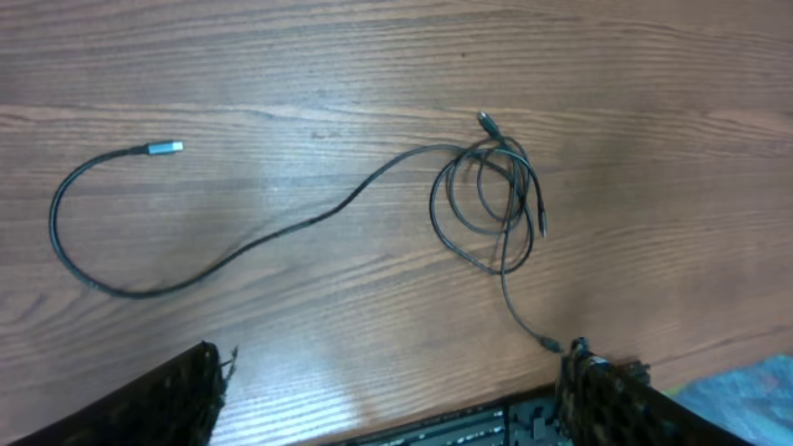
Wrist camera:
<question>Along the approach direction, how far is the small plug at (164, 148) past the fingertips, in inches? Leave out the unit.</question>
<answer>11.4</answer>
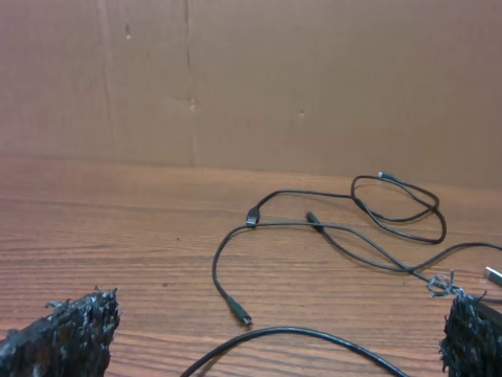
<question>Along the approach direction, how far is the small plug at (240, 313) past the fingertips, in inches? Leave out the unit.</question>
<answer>6.5</answer>
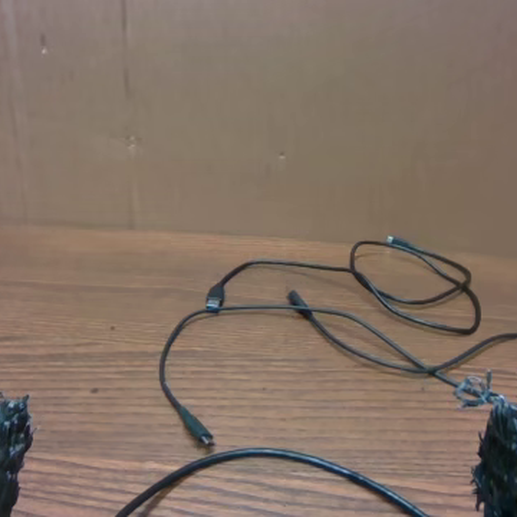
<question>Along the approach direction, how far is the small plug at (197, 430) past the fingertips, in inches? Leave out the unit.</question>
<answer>6.6</answer>
